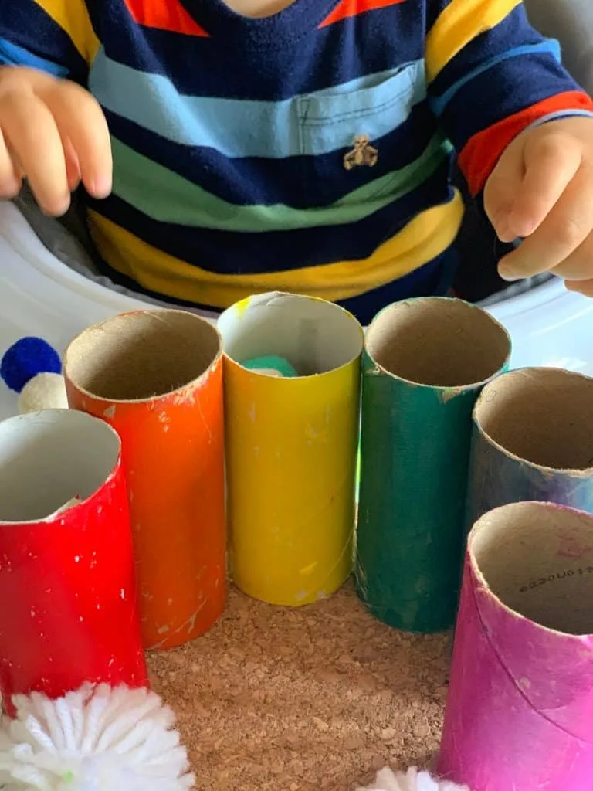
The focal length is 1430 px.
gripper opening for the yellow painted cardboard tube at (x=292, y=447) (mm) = 41
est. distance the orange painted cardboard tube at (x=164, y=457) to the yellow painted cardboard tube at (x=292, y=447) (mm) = 42
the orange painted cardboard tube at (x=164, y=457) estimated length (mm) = 103
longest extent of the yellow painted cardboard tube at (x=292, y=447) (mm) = 99
